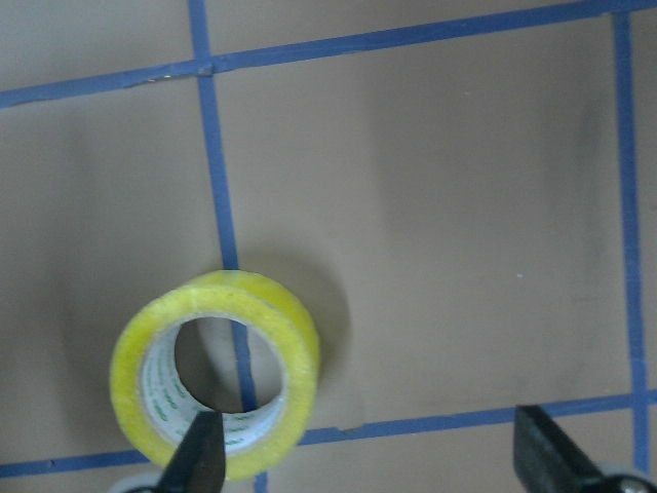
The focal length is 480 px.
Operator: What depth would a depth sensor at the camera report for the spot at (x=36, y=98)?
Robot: 11.4 in
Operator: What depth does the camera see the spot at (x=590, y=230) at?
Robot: 11.3 in
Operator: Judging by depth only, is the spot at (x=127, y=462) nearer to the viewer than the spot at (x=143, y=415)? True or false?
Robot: false
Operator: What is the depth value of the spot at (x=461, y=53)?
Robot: 10.9 in
